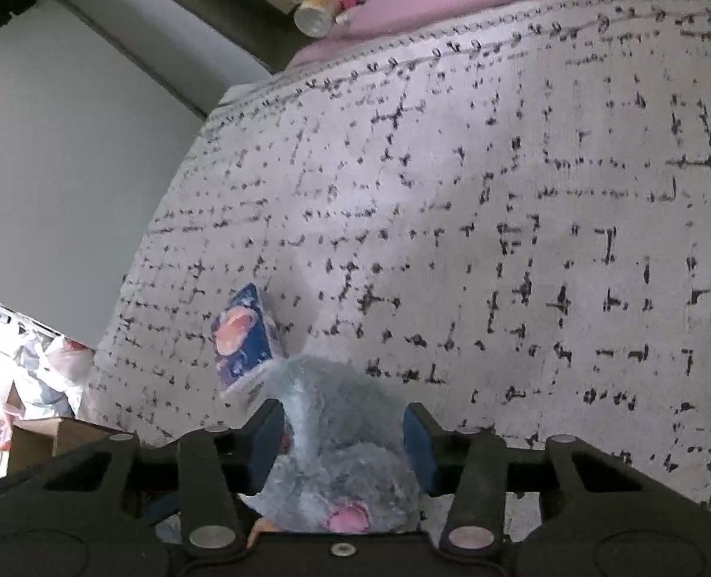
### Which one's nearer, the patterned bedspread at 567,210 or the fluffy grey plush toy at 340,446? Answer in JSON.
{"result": "fluffy grey plush toy"}

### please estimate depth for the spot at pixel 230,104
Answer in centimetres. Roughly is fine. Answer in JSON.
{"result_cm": 52}

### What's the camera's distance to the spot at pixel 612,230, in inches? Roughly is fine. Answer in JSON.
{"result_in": 7}

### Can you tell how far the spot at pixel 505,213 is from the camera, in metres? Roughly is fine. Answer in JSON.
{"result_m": 0.22}

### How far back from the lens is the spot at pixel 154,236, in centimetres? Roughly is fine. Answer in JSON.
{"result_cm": 46}

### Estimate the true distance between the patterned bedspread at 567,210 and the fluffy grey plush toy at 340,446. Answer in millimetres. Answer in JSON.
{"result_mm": 154}

